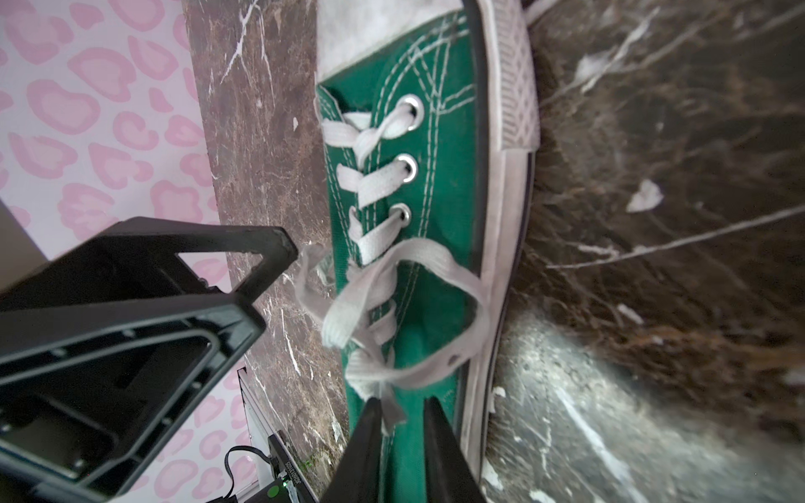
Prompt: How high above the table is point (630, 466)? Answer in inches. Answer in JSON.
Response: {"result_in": 0.0}

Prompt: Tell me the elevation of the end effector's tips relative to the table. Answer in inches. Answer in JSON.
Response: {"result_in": 2.1}

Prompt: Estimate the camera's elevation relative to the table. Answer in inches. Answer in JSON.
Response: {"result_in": 4.1}

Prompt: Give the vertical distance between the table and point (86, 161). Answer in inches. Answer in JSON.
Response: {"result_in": 6.1}

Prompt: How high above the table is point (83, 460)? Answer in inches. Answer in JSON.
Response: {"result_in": 5.2}

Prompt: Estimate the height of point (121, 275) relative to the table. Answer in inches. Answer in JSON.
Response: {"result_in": 4.6}

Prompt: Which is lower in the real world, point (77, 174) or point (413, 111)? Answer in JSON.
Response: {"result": "point (413, 111)"}

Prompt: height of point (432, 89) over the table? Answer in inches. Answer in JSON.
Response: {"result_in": 1.3}

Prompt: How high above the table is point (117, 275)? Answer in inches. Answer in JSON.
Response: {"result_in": 4.6}

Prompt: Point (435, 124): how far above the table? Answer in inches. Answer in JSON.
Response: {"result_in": 1.2}

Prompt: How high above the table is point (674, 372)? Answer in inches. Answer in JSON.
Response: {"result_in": 0.0}

